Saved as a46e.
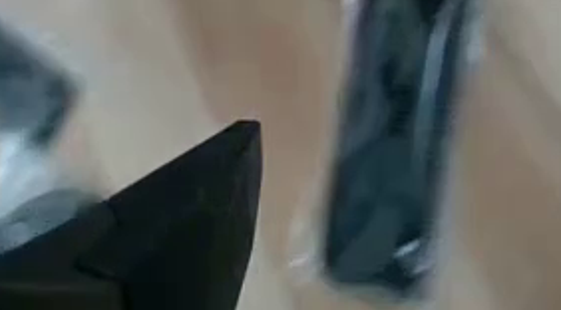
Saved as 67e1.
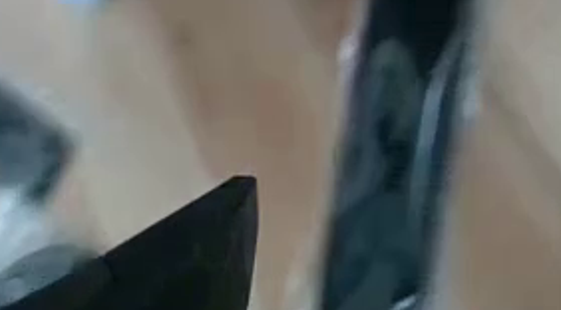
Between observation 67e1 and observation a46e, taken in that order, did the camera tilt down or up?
Down.
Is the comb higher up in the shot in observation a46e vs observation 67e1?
Yes.
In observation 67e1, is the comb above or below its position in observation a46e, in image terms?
Below.
